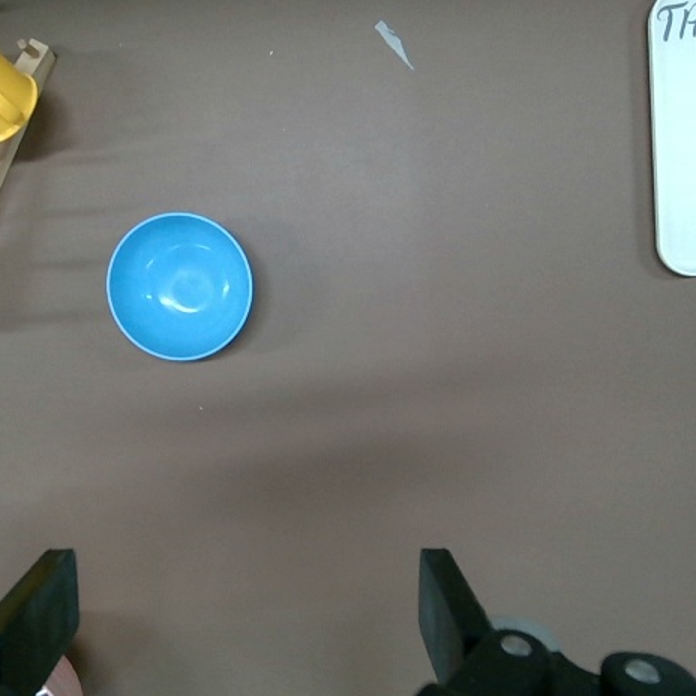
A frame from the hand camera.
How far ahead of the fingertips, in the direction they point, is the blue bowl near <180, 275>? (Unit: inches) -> Approx. 16in.
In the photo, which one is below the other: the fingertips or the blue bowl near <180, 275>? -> The fingertips.
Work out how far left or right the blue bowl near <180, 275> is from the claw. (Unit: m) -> 0.09m left.
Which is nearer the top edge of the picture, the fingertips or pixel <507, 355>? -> Pixel <507, 355>.
